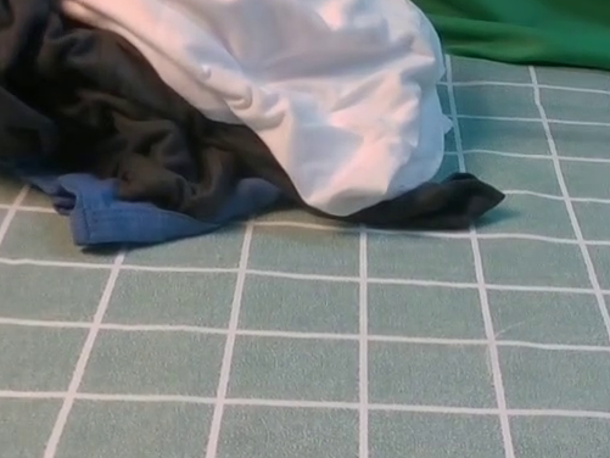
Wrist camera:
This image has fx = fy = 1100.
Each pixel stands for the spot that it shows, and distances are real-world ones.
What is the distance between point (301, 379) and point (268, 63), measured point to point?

Roughly 6.2 in in a straight line.

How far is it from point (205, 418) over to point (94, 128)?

About 6.5 in apart.

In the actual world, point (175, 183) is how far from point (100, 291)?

Around 2.3 in.

